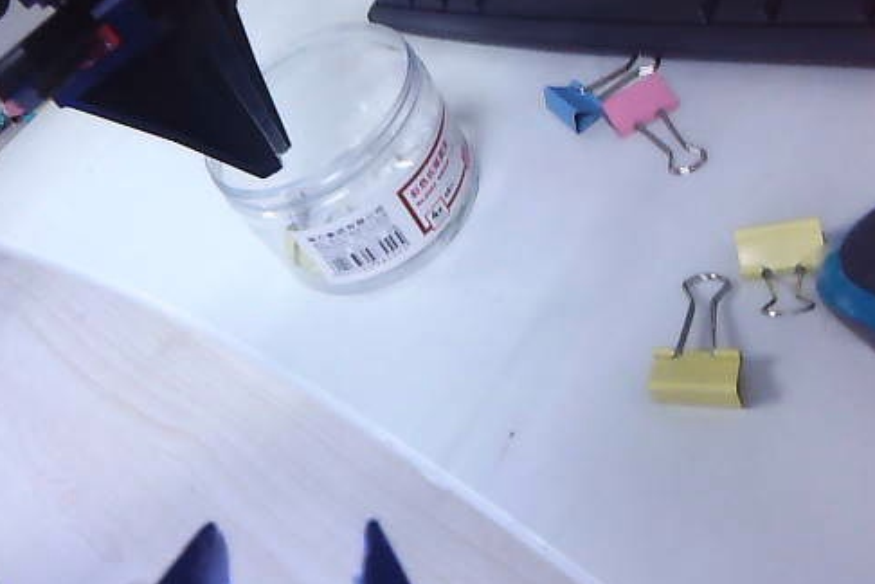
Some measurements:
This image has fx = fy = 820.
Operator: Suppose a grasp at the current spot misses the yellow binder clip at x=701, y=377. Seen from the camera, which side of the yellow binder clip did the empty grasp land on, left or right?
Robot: Left.
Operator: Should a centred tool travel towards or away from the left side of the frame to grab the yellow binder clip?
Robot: Away from.
